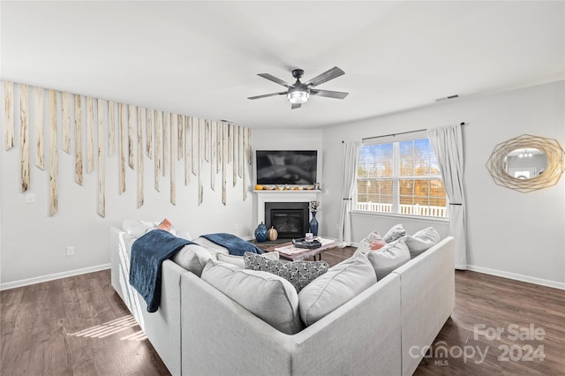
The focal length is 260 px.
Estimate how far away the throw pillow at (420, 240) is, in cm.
210.5
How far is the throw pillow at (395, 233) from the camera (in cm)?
257.5
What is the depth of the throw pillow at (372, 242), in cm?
236.3
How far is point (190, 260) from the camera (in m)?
1.682
